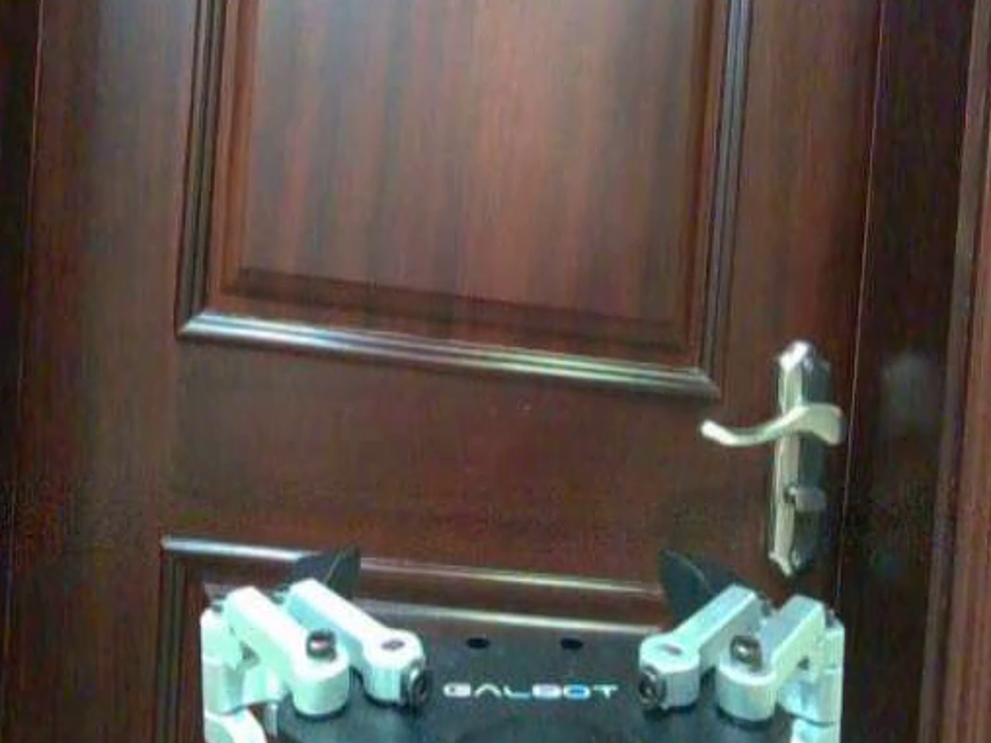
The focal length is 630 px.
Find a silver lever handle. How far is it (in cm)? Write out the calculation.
Position in the image: (818, 420)
Edge pixels: (701, 426), (843, 423)
Span in pixels = √((843 − 701)² + (426 − 423)²) = 142 px
True span ≈ 11.2 cm
Depth = focal length × true span ÷ span in pixels = 630 × 11.2 ÷ 142 = 49.7 cm
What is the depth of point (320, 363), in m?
0.495
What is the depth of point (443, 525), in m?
0.503
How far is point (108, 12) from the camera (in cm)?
47.9
